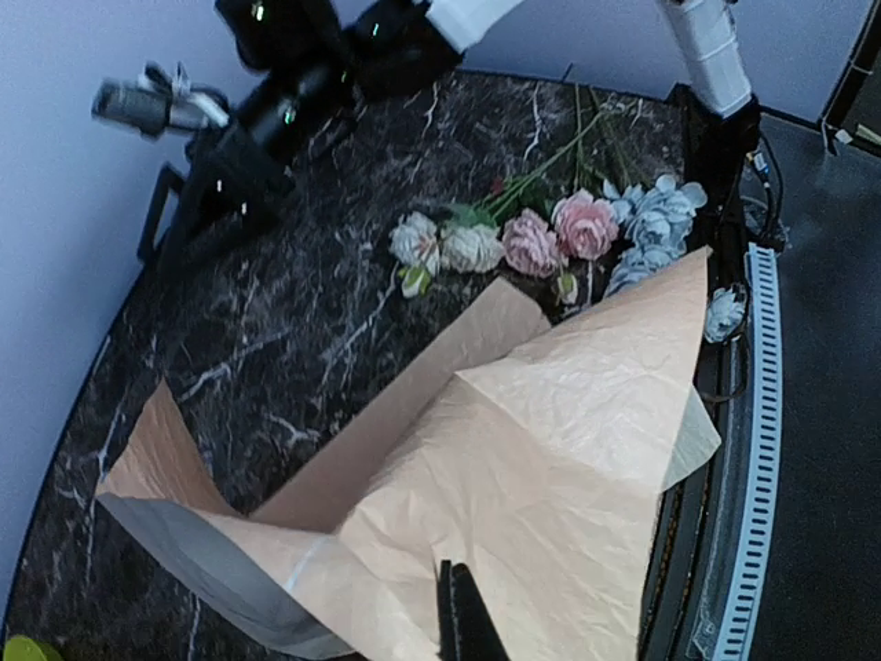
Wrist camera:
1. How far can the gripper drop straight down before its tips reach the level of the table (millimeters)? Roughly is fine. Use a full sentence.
The fingertips are 333 millimeters off the table.
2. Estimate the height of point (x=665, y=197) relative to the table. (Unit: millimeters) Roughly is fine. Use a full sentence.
Point (x=665, y=197) is 77 millimeters above the table.
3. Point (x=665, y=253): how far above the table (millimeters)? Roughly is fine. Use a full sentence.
Relative to the table, the height of point (x=665, y=253) is 57 millimeters.
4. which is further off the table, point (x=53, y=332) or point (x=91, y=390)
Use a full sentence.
Of point (x=53, y=332) and point (x=91, y=390), point (x=53, y=332) is higher.
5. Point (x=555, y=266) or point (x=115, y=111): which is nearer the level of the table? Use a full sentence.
Of point (x=555, y=266) and point (x=115, y=111), point (x=555, y=266) is lower.
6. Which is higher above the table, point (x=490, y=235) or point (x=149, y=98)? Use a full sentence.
Of point (x=490, y=235) and point (x=149, y=98), point (x=149, y=98) is higher.
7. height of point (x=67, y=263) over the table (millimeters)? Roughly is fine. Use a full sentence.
Relative to the table, the height of point (x=67, y=263) is 109 millimeters.
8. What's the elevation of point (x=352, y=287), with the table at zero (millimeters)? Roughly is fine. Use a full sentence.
Point (x=352, y=287) is 0 millimeters above the table.
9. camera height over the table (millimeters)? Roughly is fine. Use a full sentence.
The camera is 440 millimeters above the table.
